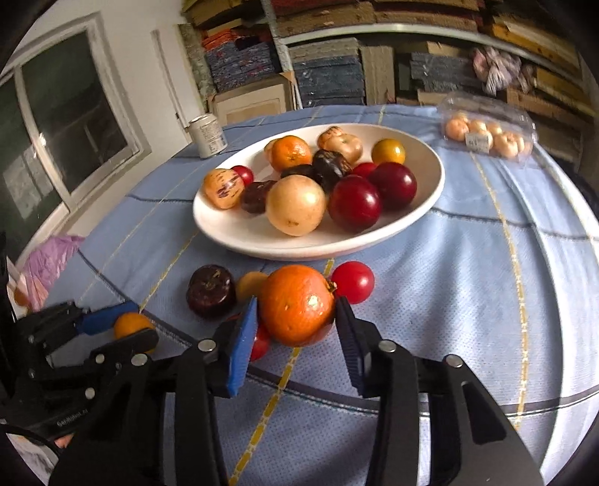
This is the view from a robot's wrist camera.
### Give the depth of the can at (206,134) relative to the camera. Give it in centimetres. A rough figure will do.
40 centimetres

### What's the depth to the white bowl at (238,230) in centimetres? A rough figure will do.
20 centimetres

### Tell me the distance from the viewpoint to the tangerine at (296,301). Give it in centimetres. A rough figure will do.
11 centimetres

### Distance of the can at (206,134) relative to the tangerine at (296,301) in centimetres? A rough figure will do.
42 centimetres

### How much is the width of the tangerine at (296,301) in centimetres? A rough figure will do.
4 centimetres

